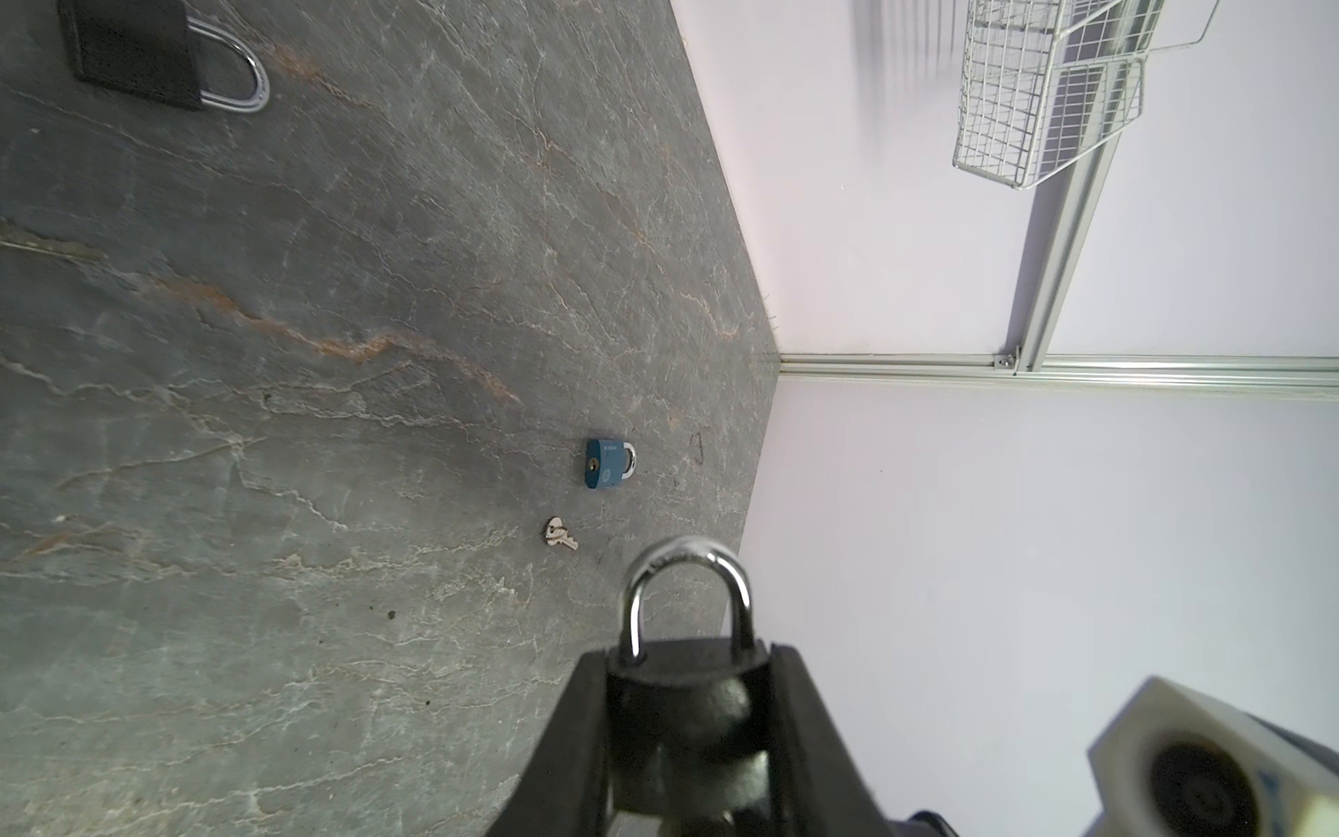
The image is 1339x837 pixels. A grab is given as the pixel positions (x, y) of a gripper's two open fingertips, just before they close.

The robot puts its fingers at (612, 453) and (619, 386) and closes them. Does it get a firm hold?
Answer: No

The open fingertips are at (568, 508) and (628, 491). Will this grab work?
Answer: No

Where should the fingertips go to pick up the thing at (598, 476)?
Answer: [[595, 498], [603, 428]]

